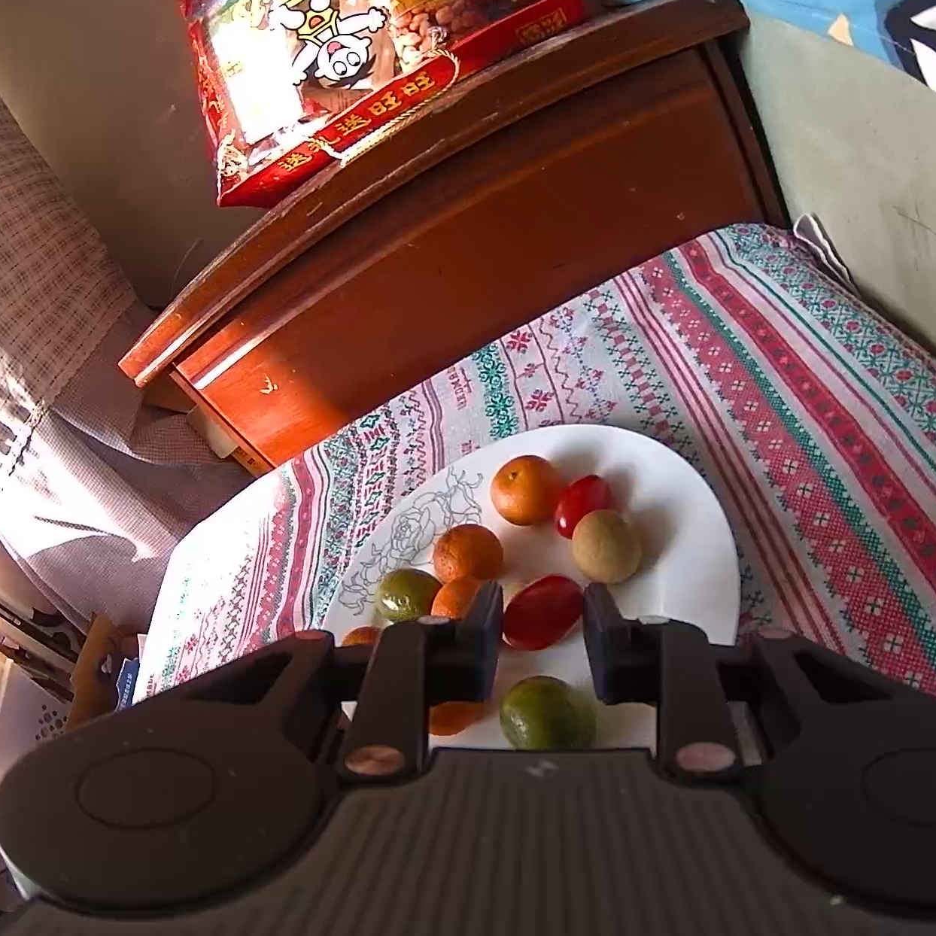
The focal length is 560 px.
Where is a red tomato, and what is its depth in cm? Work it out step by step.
Location: (542, 612)
Edges: (509, 645), (576, 583)
Span in the image = √((576 − 509)² + (645 − 583)²) = 91 px
Actual span ≈ 3.5 cm
Distance = focal length × actual span / span in the image = 560 × 3.5 / 91 = 21.5 cm
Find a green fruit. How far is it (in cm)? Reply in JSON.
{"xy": [548, 712], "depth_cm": 16.5}
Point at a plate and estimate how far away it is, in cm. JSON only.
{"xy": [691, 499], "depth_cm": 21.5}
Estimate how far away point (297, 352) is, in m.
0.368
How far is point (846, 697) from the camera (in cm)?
6.9
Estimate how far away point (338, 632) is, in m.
0.262
